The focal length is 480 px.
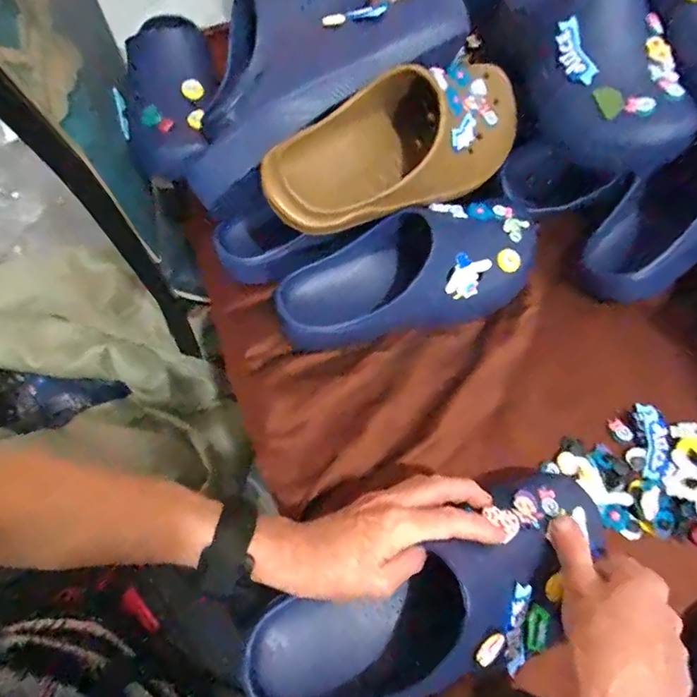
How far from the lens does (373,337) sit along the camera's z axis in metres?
0.498

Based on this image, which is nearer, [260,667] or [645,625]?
[645,625]

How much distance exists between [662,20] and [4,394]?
112.8cm

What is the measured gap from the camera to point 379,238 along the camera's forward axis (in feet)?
1.613

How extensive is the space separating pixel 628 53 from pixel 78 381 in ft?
3.218

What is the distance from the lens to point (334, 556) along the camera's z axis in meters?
0.320

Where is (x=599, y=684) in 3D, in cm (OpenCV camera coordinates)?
(13.3, 17.8, 25.1)

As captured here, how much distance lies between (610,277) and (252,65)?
0.454 m

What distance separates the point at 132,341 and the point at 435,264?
2.163ft

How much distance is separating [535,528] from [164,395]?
777mm

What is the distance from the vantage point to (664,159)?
46.7cm

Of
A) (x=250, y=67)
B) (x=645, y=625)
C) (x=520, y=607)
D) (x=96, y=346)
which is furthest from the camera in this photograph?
(x=96, y=346)

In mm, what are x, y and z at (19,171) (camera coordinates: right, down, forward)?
(-920, -496, 1329)

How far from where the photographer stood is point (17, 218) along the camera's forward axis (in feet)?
4.256

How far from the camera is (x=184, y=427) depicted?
957 mm

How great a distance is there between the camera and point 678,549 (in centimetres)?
49.7

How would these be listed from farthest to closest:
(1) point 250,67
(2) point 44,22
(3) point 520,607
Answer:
(1) point 250,67 > (2) point 44,22 > (3) point 520,607

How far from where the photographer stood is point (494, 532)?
33.4cm

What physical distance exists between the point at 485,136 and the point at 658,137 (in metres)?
0.163

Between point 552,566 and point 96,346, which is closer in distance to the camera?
point 552,566

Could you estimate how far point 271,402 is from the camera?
459 mm

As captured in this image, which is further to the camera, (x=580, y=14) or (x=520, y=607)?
(x=580, y=14)

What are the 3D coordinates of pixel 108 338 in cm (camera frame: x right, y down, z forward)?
(-46.7, -1.9, 92.7)
